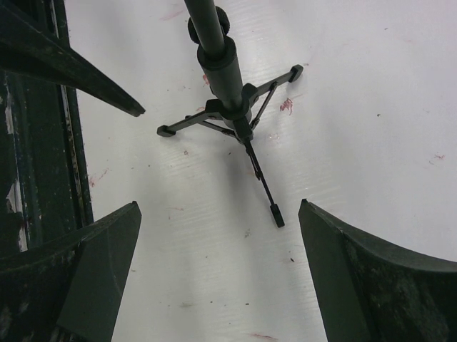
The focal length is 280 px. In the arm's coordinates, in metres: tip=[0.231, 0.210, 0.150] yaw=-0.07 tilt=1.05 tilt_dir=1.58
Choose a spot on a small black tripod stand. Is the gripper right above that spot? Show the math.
Small black tripod stand: at (208, 21)
Where the gripper would land: (242, 215)
Gap right in the image ≈ 0.005 m, ignoring height (the point only appears left of the landing spot because of the viewpoint)
Gap up in the image ≈ 0.070 m
Image right, in the arm's axes = (cos(yaw), sin(yaw)) = (cos(-0.07), sin(-0.07)) = (0.998, -0.070)
Image up, in the arm's axes = (-sin(yaw), cos(yaw)) = (0.070, 0.998)
Move = gap right × image right + gap up × image up = 0.005 × (0.998, -0.070) + 0.070 × (0.070, 0.998) = (0.010, 0.070) m
Target = tip + move = (0.231, 0.210) + (0.010, 0.070) = (0.241, 0.280) m
Distance to move = √(0.010² + 0.070²) = 0.071 m
Lined up (within 0.02 m)? 0.071 ≥ 0.02, so no
